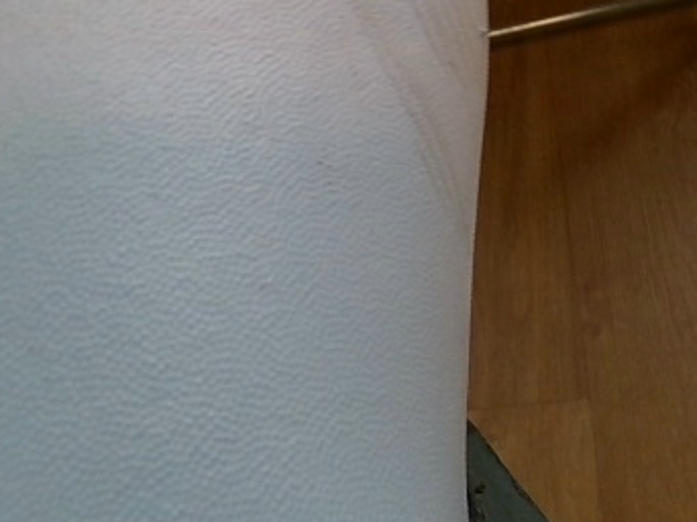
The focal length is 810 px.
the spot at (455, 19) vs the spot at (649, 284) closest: The spot at (455, 19)
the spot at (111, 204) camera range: 6.1 cm
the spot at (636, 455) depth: 47.6 cm
